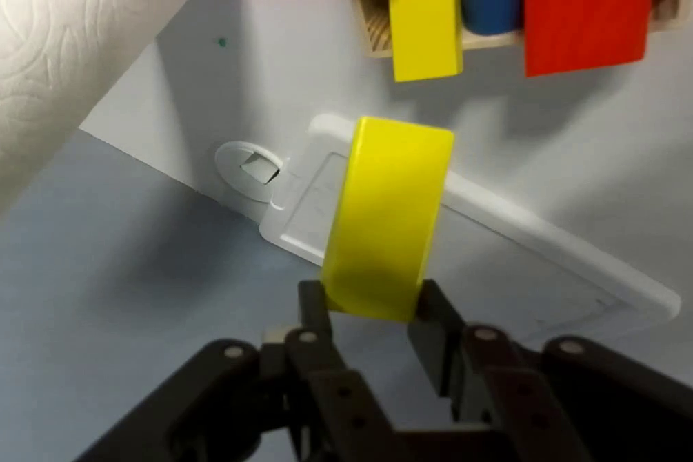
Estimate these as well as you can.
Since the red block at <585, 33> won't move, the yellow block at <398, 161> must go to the right in the image to meet it.
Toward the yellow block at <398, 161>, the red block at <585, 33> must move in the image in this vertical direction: down.
